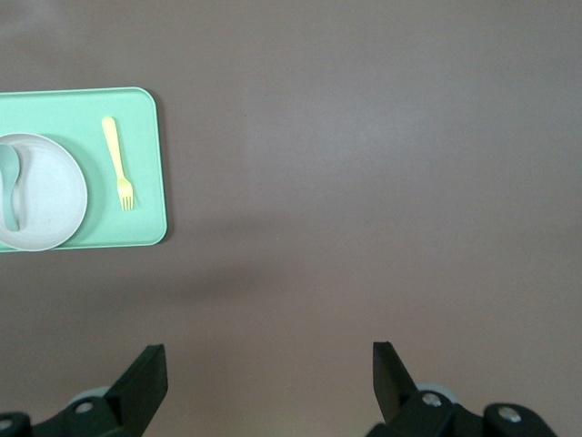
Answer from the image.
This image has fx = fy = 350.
Query: Does the photo show a fork?
Result: Yes
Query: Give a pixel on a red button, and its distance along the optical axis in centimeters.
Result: There isn't a red button in this view.
Query: Give me the depth of the surface at (437, 421). Tell me briefly.
Result: I'd estimate 9.4 cm.
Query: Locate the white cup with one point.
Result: I don't see a white cup.
Query: Find which of the surface at (395, 370) and the plate lies farther from the camera. Tell me briefly.
Result: That's the plate.
